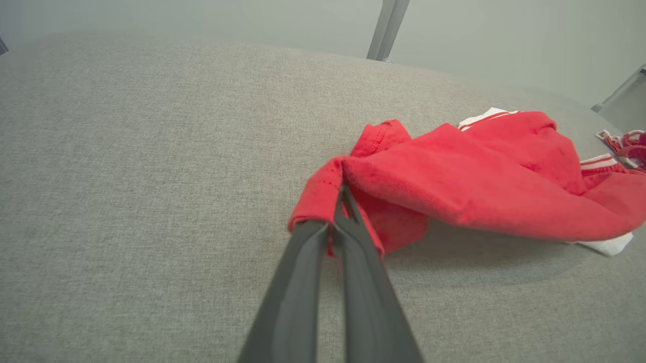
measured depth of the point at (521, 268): 0.20 metres
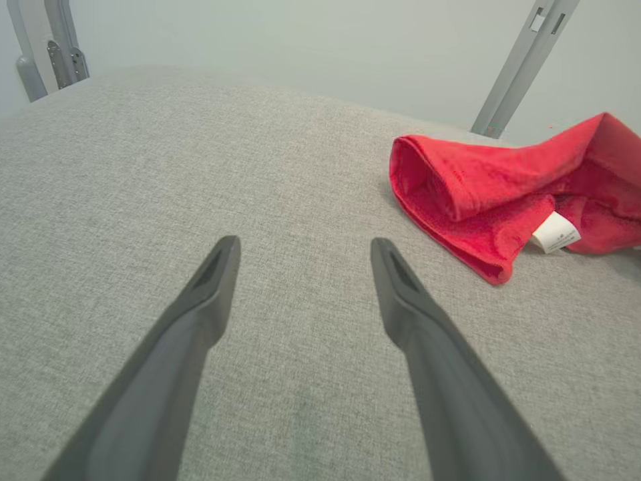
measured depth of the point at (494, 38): 0.62 metres
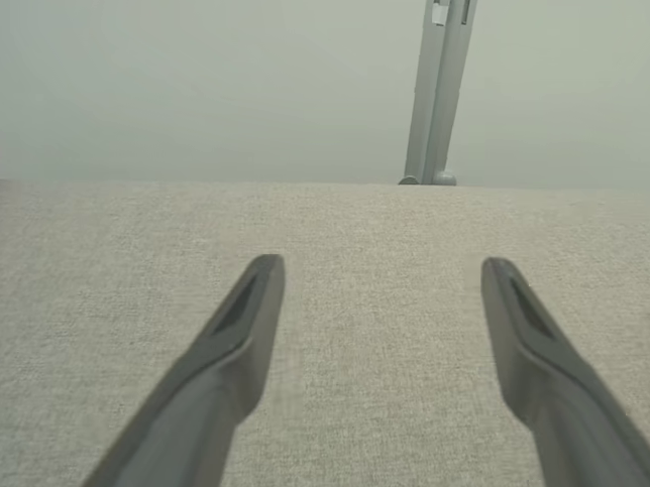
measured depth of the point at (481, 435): 0.21 metres
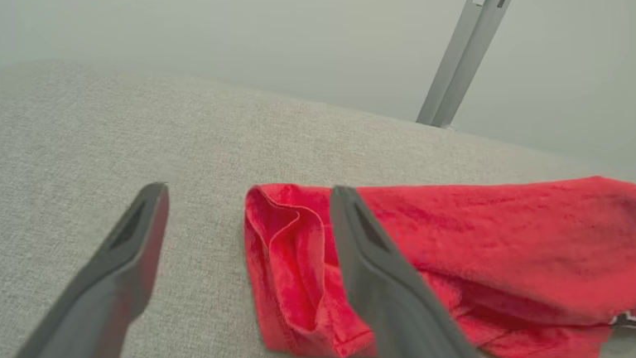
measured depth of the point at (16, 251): 0.20 metres
